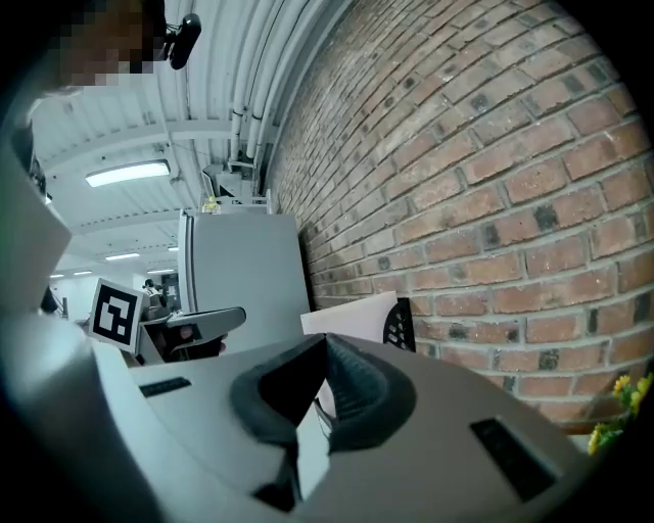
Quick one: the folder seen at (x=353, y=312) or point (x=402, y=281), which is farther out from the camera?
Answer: Point (x=402, y=281).
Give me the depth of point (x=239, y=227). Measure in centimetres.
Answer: Approximately 63.0 cm.
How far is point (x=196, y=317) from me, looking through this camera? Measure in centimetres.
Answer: Approximately 13.9 cm.
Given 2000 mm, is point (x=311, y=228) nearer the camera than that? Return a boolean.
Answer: True
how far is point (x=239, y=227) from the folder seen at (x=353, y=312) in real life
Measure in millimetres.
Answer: Approximately 609 mm.
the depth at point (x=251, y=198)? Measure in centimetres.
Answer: Approximately 120.0 cm.
